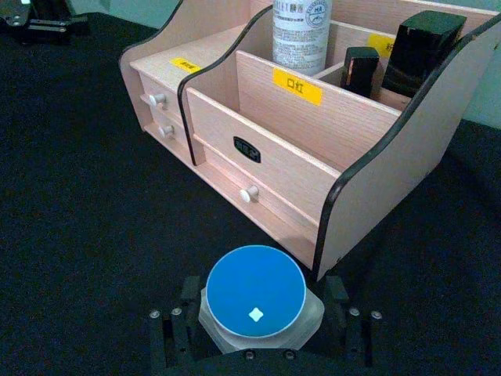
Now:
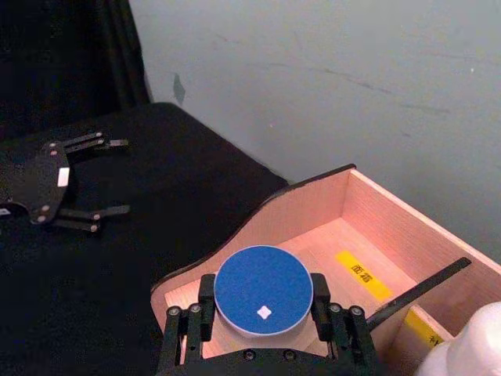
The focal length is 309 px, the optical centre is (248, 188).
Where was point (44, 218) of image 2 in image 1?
[18, 23]
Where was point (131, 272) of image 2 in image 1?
[97, 105]
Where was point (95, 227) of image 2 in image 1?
[63, 30]
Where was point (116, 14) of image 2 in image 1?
out of view
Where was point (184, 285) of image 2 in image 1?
[142, 57]
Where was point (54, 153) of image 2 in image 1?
out of view
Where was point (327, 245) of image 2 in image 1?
hidden
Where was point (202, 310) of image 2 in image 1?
on the gripper
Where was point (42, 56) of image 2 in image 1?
out of view
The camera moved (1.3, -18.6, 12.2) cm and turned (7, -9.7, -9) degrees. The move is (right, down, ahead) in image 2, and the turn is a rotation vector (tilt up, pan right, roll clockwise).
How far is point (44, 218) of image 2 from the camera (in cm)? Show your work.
Match in image 1: (18, 23)
Lens distortion: small
Without the rotation = (18, 23) rotated by (-7, 9.7, 9) degrees = (121, 56)
Shift in y = 56 - 218 = -162 px
Pixels from centre = 56 - 188 = -132 px
Depth = (focal length · move down - pixels from centre · move ahead) / shift = (309 · (-18.6) - (-132) · 12.2) / (-162) = (-5747.4 - (-1610.4)) / (-162) = -4137 / (-162) = 25.5 cm
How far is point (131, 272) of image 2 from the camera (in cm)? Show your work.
Match in image 1: (97, 105)
Lens distortion: small
Without the rotation = (97, 105) rotated by (-7, 9.7, 9) degrees = (171, 131)
Shift in y = 131 - 272 = -141 px
Pixels from centre = 131 - 188 = -57 px
Depth = (focal length · move down - pixels from centre · move ahead) / shift = (309 · (-18.6) - (-57) · 12.2) / (-141) = (-5747.4 - (-695.4)) / (-141) = -5052 / (-141) = 35.8 cm
